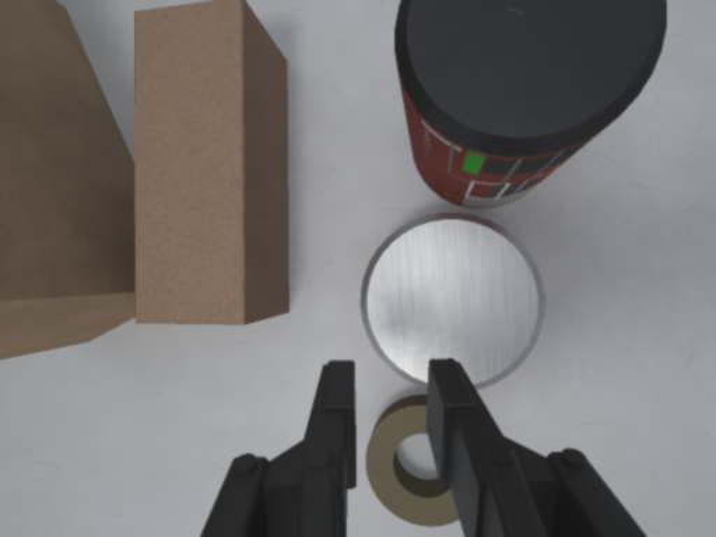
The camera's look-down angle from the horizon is 80°.
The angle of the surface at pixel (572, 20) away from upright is 90°.
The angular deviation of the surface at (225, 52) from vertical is 90°.
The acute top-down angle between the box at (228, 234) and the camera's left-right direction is 89°.
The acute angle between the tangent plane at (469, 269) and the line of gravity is 90°.
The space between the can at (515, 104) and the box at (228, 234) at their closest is 7.1 centimetres.
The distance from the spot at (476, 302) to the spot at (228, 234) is 11.6 centimetres.
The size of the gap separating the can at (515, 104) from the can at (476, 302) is 0.7 centimetres.
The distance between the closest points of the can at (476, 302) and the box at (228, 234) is 4.7 centimetres.
